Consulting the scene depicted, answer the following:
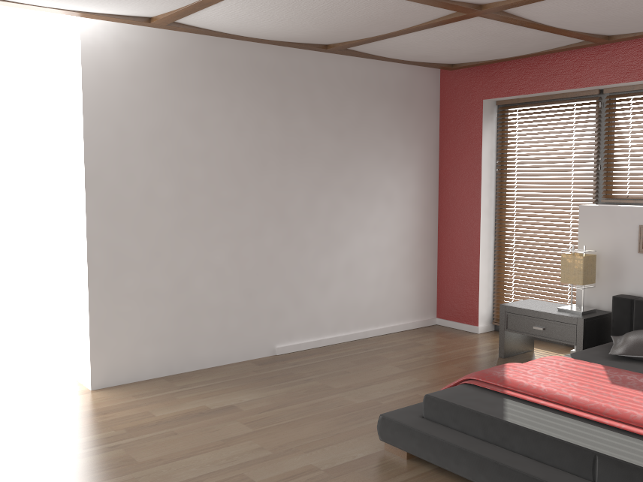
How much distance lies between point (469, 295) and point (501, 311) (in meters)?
0.93

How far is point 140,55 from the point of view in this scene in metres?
4.45

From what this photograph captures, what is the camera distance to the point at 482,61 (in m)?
5.56

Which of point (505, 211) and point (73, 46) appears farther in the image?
point (505, 211)

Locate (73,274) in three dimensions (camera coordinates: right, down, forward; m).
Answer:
(-1.71, 0.23, 4.54)

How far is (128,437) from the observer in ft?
11.8

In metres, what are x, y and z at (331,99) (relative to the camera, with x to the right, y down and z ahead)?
(0.08, -1.17, 5.51)

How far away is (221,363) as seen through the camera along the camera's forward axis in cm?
502

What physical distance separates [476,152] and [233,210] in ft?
7.76

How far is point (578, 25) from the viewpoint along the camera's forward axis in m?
4.18

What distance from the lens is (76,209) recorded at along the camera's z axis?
4435 millimetres

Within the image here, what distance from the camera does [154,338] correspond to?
466 centimetres

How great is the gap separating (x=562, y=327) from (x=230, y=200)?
2.59m

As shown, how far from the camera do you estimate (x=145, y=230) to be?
456 centimetres

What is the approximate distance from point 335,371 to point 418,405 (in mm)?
1351

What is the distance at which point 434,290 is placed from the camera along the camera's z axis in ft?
21.2

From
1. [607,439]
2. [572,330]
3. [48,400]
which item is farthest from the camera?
[572,330]

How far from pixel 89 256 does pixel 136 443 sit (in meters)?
1.38

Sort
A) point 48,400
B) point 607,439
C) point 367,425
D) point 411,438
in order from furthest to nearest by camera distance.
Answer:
point 48,400 > point 367,425 > point 411,438 > point 607,439

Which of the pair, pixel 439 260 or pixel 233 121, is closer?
pixel 233 121

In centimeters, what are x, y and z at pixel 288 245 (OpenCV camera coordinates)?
(-27, 3, 533)

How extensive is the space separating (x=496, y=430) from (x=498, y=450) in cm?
9

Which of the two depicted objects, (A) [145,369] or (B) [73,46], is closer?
(B) [73,46]
